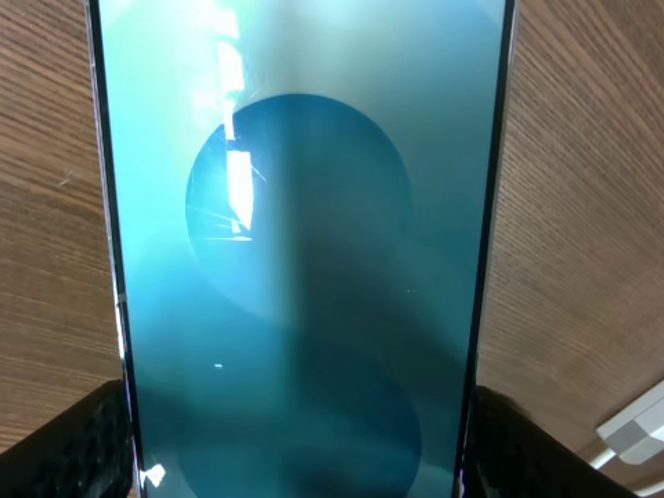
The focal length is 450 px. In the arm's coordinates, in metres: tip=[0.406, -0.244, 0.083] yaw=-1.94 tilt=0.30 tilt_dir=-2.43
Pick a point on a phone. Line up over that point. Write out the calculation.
Phone: pixel (299, 237)
Going straight down, the gripper lands at: (295, 409)
Error right in the image ≈ 0.003 m
Error up in the image ≈ 0.037 m
Image right, in the arm's axes = (cos(yaw), sin(yaw)) = (cos(-1.94), sin(-1.94)) = (-0.361, -0.933)
Image up, in the arm's axes = (-sin(yaw), cos(yaw)) = (0.933, -0.361)
Move = error right × image right + error up × image up = 0.003 × (-0.361, -0.933) + 0.037 × (0.933, -0.361) = (0.033, -0.016) m
Target = tip + move = (0.406, -0.244) + (0.033, -0.016) = (0.439, -0.260) m
Distance to move = √(0.033² + (-0.016)²) = 0.037 m
Lined up to begin with (within 0.02 m)? 0.037 ≥ 0.02, so no
